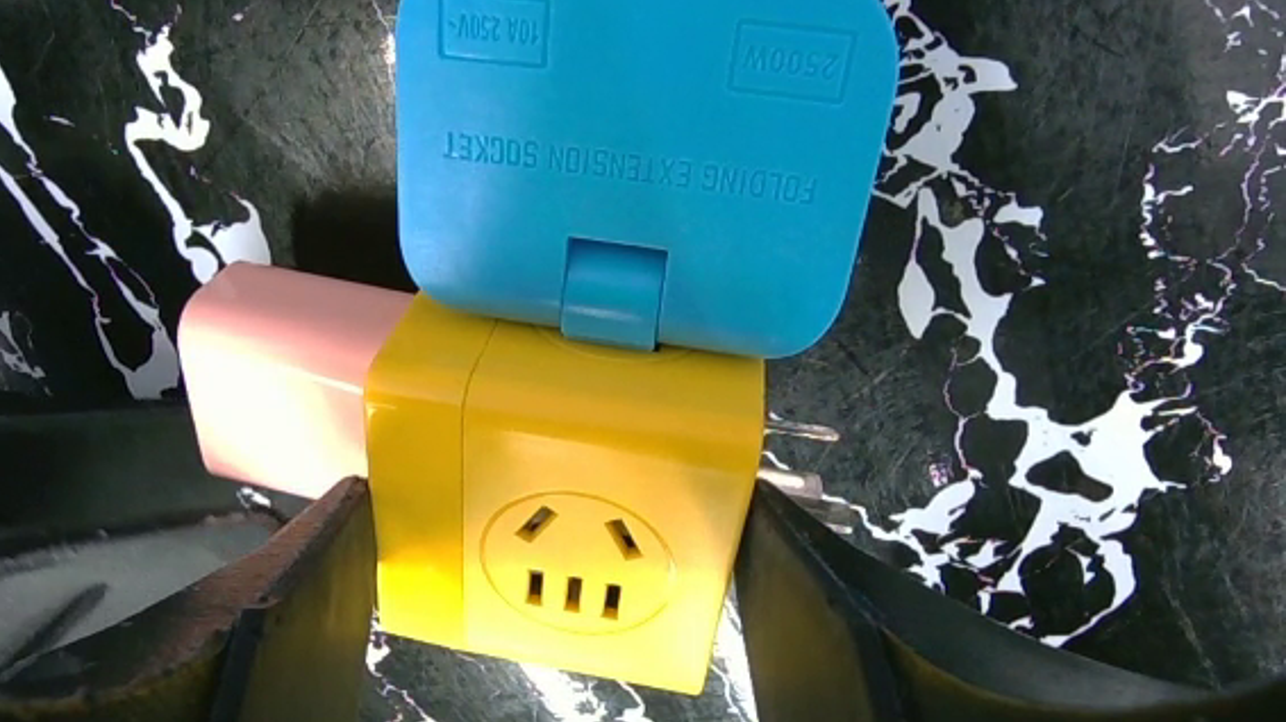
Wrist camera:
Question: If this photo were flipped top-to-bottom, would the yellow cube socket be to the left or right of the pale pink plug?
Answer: Right

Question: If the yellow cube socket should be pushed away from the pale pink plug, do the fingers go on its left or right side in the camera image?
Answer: Left

